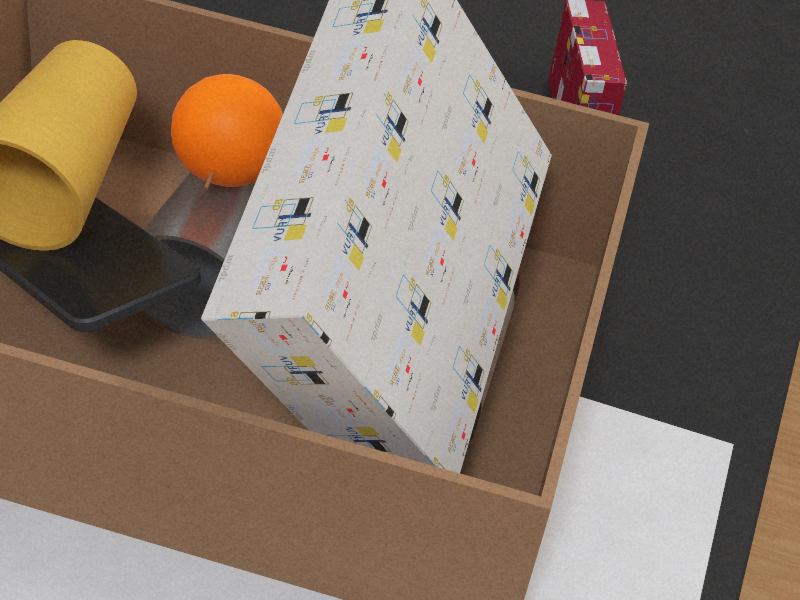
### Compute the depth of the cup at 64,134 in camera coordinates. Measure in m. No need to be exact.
0.83

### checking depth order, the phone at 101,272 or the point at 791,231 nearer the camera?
phone at 101,272

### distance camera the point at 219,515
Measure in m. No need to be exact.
0.80

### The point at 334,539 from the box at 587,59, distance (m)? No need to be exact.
0.42

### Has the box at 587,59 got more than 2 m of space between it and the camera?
no

